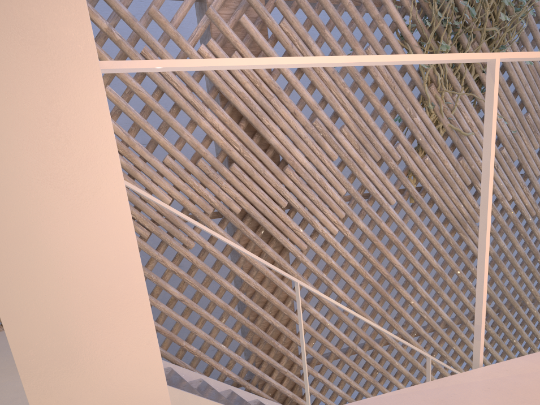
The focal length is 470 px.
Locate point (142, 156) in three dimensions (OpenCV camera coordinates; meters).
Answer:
(-0.47, -0.15, 1.92)

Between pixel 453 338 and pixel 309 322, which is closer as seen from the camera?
pixel 309 322

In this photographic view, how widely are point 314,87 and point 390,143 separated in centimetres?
44

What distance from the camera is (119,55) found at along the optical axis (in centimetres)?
197

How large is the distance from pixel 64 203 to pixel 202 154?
153 centimetres

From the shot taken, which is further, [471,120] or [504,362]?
[471,120]

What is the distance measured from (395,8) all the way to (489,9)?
0.53 m

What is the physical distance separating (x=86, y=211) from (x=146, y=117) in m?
1.54

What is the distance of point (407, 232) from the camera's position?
2484 millimetres

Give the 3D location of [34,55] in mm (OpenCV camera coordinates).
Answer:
(-211, -121, 499)

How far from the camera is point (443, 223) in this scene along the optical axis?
2687 mm

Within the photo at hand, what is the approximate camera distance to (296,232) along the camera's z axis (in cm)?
220

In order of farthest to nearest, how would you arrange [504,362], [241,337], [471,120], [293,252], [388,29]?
[471,120]
[388,29]
[293,252]
[241,337]
[504,362]

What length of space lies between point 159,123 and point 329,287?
6.00 ft

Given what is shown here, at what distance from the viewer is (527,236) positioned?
2.90 metres

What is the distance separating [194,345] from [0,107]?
3.24 m

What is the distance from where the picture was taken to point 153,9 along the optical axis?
197 centimetres

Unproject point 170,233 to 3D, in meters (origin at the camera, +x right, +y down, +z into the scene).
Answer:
(-0.40, 0.12, 1.95)

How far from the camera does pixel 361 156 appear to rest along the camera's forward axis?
2.38 metres

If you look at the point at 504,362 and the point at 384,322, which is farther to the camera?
the point at 384,322

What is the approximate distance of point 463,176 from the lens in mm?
2660

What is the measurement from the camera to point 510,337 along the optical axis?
287 cm

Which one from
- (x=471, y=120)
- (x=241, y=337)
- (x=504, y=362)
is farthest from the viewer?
(x=471, y=120)
